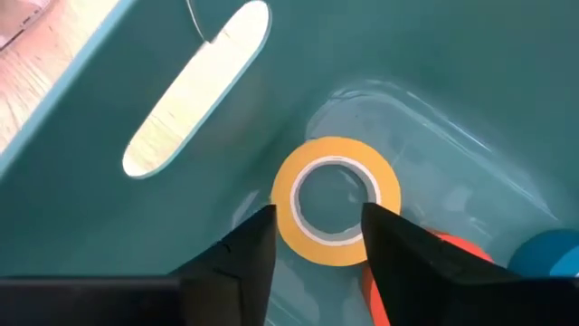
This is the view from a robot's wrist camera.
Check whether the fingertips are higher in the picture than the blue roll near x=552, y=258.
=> Yes.
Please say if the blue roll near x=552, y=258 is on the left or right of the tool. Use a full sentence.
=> The blue roll near x=552, y=258 is positioned to the gripper's right.
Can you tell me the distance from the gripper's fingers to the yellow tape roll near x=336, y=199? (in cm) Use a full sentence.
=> From the end effector fingertips to the yellow tape roll near x=336, y=199 it is 4.9 cm.
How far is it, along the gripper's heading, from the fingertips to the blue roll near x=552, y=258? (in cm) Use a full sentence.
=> The approach-axis offset between the TCP and the blue roll near x=552, y=258 is 1.9 cm.
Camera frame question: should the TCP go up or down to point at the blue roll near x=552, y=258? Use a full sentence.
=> To aim directly at the blue roll near x=552, y=258, the end effector must shift, in its own camera frame, down.
